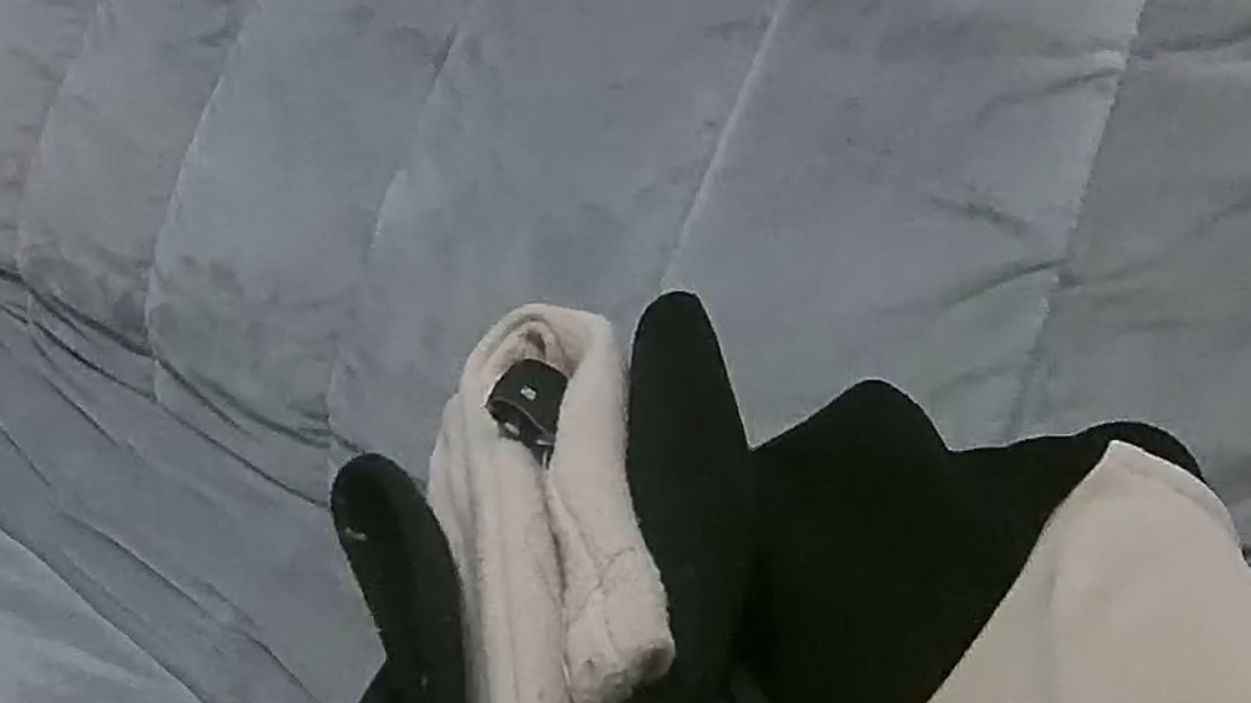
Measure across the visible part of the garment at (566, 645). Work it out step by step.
Actual size ≈ 2.3 cm
Opposite edges: (466, 638), (670, 653)
Size in the image = √((670 − 466)² + (653 − 638)²) = 205 px
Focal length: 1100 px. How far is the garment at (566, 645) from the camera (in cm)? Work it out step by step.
Depth = focal length × actual size ÷ size in the image = 1100 × 2.3 ÷ 205 = 12.3 cm
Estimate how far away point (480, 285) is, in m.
0.474
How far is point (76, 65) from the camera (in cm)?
61.1
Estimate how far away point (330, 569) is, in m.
0.501
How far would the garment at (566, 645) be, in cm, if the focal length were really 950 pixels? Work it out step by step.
Depth = focal length × actual size ÷ size in the image = 950 × 2.3 ÷ 205 = 10.7 cm
